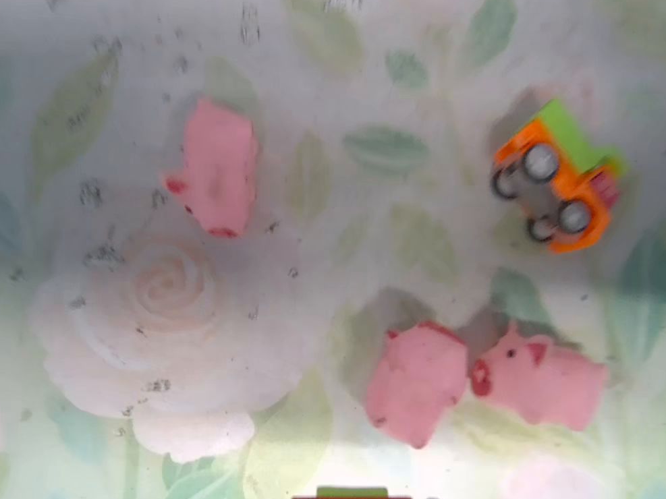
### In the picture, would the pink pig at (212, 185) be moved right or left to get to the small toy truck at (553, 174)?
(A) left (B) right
(B)

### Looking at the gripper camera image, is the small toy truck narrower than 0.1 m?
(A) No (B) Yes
(B)

